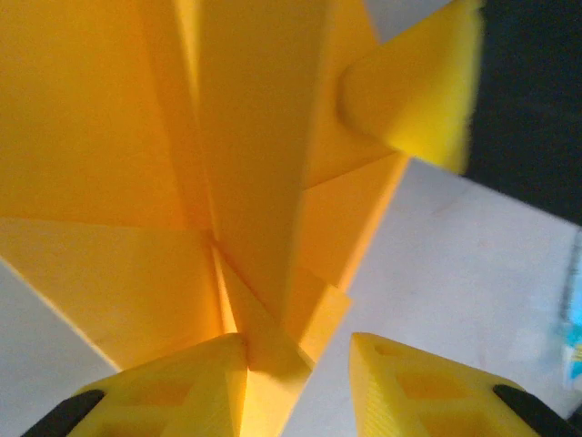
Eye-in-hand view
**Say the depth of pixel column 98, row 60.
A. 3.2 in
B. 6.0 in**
A

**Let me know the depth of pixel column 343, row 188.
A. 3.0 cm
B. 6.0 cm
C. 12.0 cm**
C

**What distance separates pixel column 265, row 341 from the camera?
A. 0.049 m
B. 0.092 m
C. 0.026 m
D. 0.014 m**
B

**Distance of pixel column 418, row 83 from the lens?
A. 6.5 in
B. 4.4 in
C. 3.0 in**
C

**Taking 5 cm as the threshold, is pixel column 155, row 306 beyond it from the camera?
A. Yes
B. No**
A

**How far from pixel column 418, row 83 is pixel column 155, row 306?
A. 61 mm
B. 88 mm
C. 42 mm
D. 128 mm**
B

